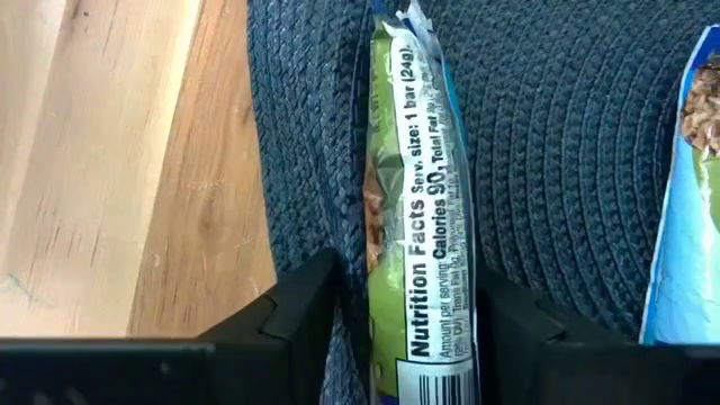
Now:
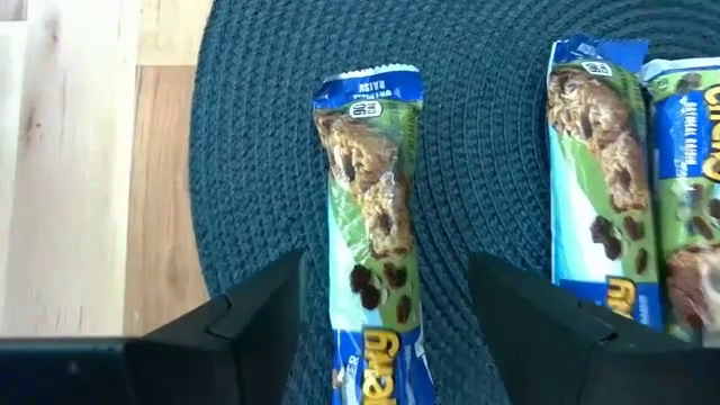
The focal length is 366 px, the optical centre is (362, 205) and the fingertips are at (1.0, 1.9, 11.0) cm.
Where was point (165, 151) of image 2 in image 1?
[224, 75]
